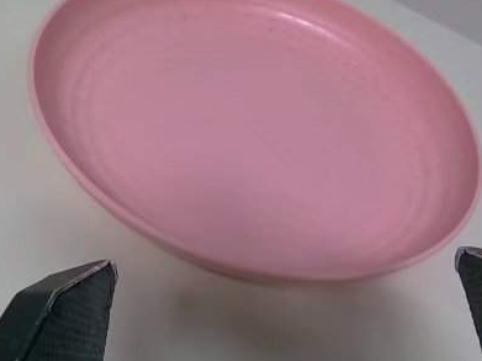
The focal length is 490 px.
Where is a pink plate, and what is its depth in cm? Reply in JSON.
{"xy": [241, 115], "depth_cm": 22.9}
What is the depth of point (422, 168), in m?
0.230
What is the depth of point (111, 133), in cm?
20.0
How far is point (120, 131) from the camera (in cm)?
20.2
